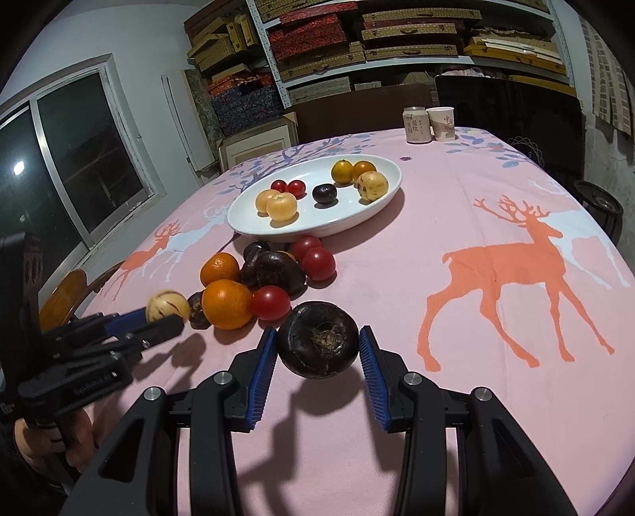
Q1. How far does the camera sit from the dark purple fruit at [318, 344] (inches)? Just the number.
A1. 4.4

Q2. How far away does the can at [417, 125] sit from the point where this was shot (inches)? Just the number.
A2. 18.4

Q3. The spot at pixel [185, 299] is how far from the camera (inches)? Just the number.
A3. 7.0

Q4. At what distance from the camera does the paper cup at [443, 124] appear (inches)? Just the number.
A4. 17.7

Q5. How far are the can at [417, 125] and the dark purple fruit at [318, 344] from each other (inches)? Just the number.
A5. 22.2

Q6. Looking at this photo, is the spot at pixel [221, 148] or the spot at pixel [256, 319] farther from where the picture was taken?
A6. spot at pixel [221, 148]

